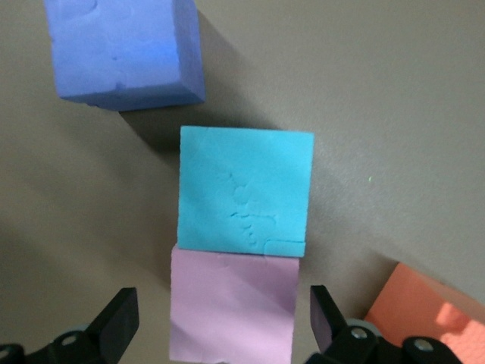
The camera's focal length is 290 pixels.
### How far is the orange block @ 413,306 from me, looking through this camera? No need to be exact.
About 16 cm.

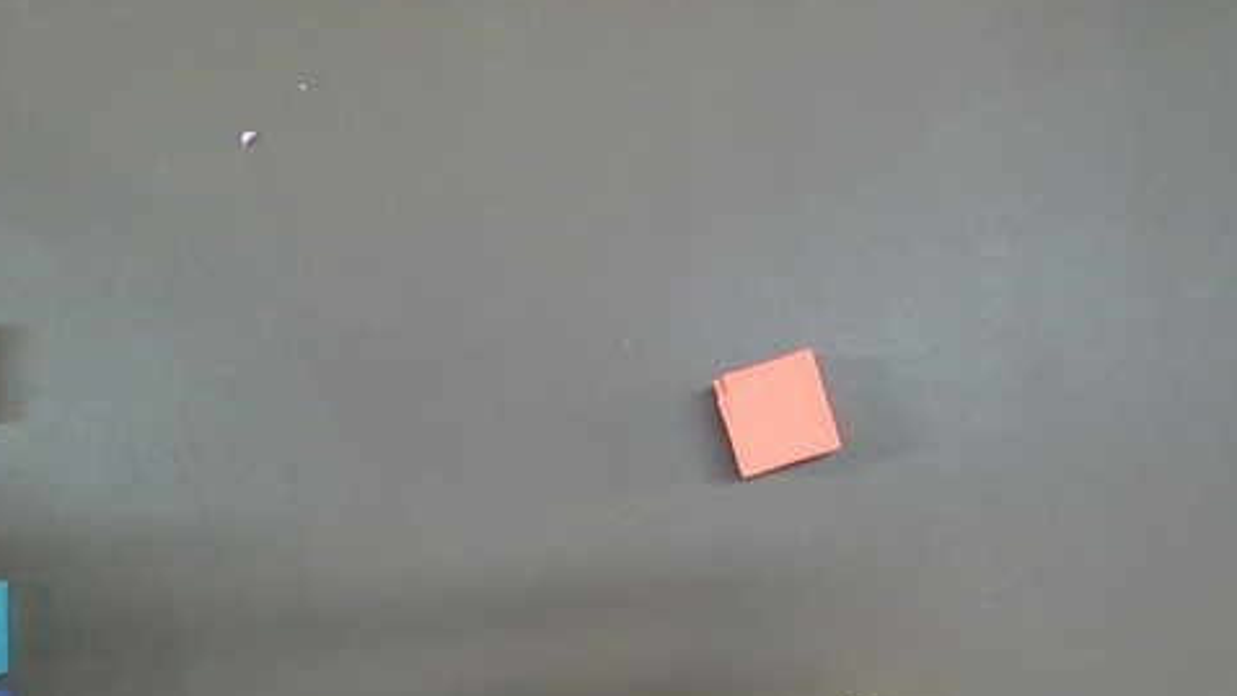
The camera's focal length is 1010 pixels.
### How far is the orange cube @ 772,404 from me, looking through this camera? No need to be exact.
About 56 cm.

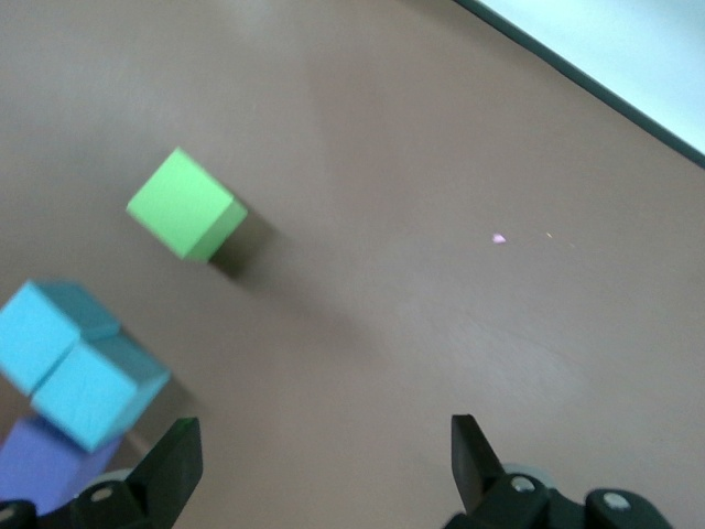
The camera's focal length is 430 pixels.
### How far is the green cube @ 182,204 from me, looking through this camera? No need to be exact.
About 33 cm.

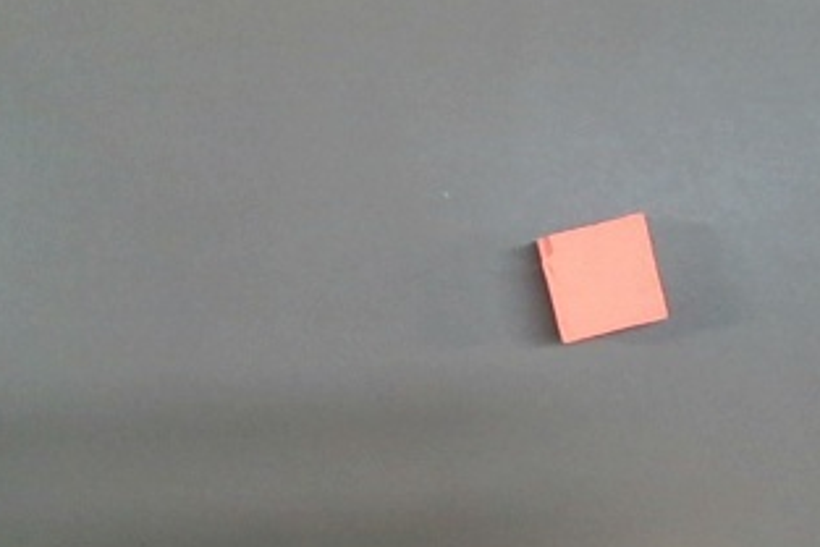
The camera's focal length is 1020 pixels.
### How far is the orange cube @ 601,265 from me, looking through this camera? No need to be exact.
About 55 cm.

